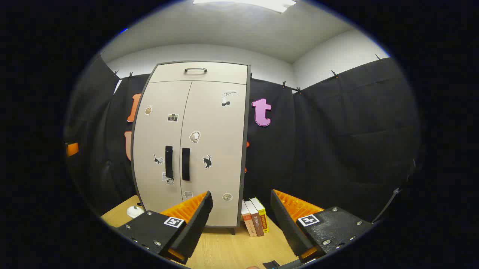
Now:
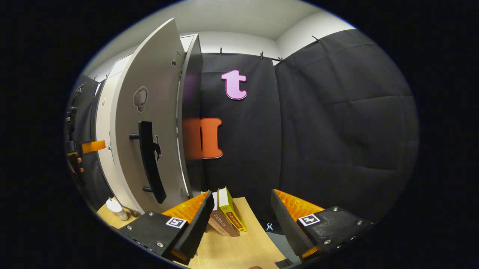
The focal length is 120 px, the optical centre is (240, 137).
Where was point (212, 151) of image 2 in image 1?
hidden
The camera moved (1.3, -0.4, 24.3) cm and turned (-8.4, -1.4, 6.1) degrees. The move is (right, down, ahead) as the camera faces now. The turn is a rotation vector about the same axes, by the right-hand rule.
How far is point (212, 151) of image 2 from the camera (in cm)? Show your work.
In image 1: hidden, so can't triangulate
Estimated depth ~ 40.1 cm
